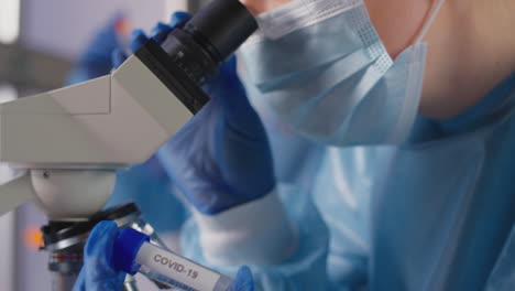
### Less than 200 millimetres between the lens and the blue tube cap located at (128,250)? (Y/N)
N

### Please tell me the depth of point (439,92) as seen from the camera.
405 millimetres from the camera.

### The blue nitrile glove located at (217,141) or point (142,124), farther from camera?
Looks like the blue nitrile glove located at (217,141).

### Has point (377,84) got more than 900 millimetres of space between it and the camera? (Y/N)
N

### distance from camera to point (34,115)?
Point (34,115) sits about 302 millimetres away.

